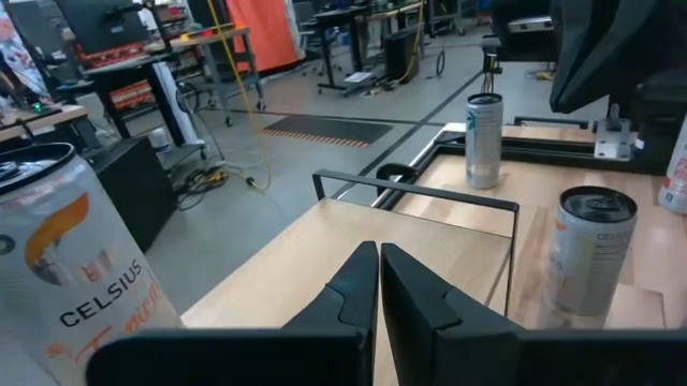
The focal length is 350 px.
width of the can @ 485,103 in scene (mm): 54
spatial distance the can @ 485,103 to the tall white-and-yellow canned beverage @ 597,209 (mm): 302
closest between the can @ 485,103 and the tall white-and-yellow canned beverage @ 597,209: tall white-and-yellow canned beverage
